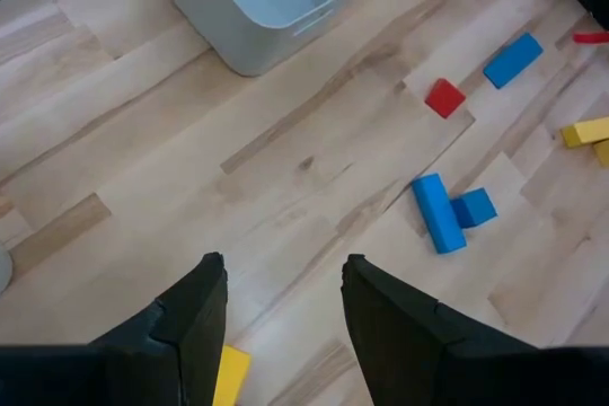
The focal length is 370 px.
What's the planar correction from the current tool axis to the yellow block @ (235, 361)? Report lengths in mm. left 24 mm, down 148 mm
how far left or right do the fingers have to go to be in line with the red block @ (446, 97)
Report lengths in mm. right 199 mm
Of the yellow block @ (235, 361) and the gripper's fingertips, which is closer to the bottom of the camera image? the yellow block @ (235, 361)
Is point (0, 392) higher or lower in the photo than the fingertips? lower
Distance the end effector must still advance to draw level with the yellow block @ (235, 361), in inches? 4.8 in
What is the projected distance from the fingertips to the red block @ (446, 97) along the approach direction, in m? 0.314 m
